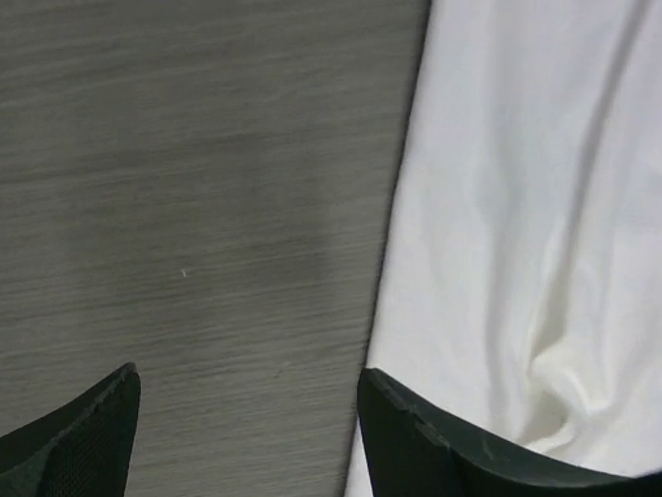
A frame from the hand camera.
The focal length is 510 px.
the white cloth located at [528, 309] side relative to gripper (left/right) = right
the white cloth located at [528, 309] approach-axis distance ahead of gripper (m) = 0.088
